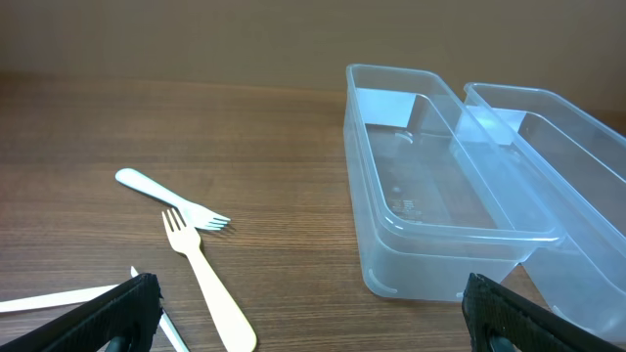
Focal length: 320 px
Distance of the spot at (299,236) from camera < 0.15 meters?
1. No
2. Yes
1. No

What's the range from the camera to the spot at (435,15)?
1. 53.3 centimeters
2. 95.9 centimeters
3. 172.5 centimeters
1. 53.3 centimeters

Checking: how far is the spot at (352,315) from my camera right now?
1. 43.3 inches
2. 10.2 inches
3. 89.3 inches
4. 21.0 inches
2. 10.2 inches

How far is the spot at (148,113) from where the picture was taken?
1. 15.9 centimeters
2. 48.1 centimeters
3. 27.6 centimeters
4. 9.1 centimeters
2. 48.1 centimeters

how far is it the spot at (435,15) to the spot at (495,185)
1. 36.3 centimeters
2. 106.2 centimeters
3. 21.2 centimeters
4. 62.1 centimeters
1. 36.3 centimeters

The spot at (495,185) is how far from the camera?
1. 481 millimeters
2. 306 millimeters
2. 306 millimeters

